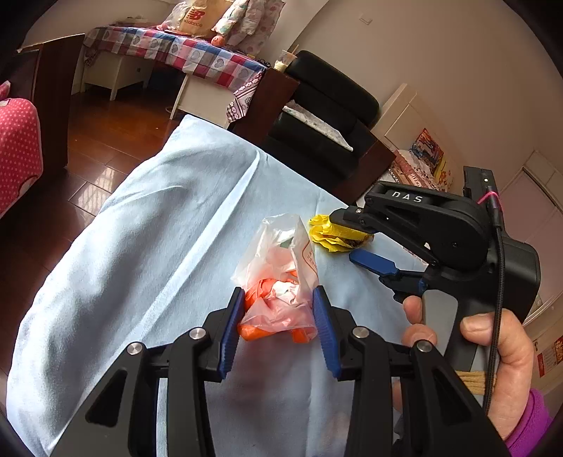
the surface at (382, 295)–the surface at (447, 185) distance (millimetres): 2220
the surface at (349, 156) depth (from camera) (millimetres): 1165
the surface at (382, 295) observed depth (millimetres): 225
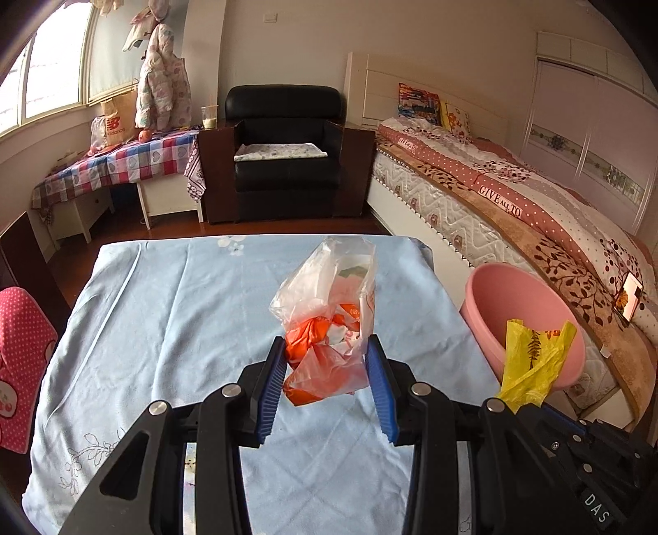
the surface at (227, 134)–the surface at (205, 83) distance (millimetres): 763
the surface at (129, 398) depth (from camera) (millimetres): 165
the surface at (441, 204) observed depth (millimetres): 842
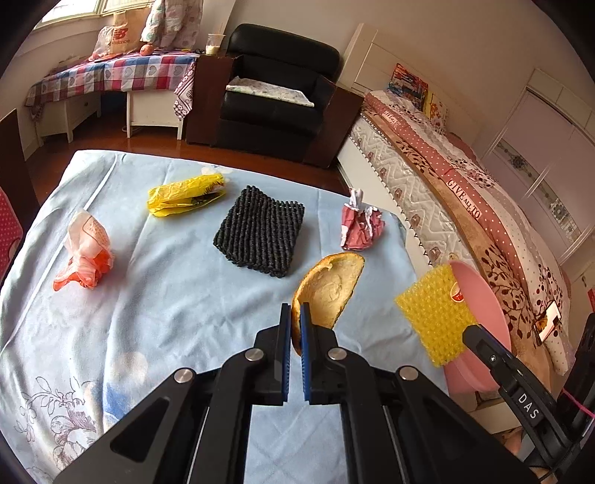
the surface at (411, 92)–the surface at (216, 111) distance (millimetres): 1487
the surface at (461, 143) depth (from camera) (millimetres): 1517
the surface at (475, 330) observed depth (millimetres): 140
